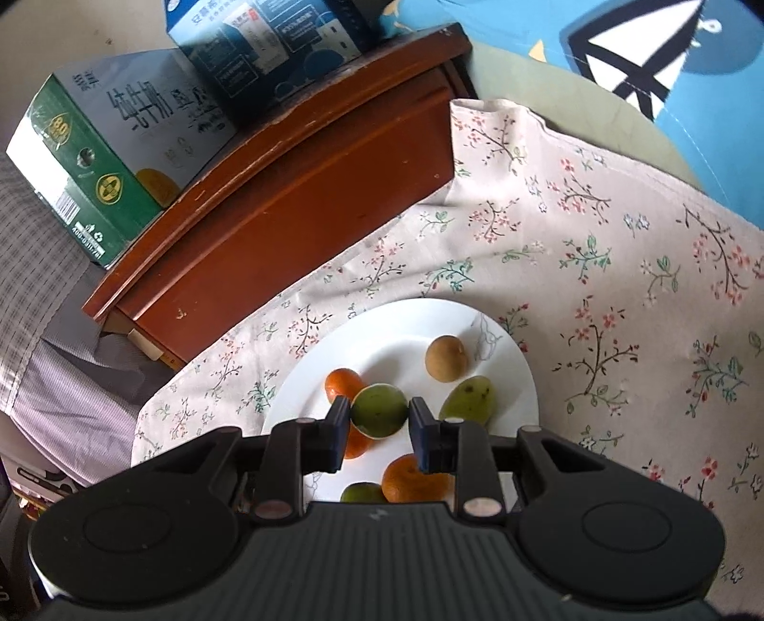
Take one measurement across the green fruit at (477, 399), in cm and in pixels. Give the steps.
True span ≈ 2.7 cm
Edges: (448, 396), (496, 402)
Span in the image = √((496 − 448)² + (402 − 396)²) = 48 px
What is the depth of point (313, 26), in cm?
35.0
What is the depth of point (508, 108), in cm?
23.6
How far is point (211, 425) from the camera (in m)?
0.339
